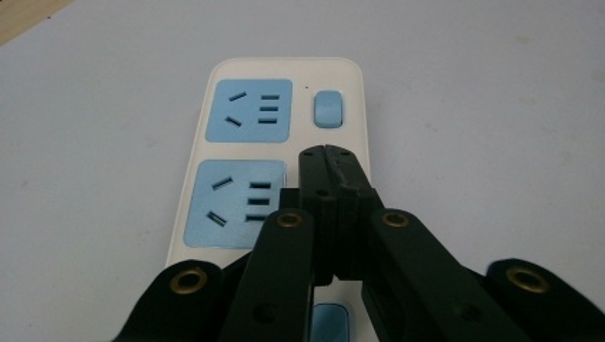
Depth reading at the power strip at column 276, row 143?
12.5 centimetres
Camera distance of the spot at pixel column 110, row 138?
16.5 centimetres
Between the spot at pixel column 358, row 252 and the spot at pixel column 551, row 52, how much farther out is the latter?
9.7 centimetres
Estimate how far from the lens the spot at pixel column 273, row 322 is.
4.8 centimetres
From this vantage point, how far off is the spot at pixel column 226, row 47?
19.2 centimetres
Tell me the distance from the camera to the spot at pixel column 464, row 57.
17.6 centimetres
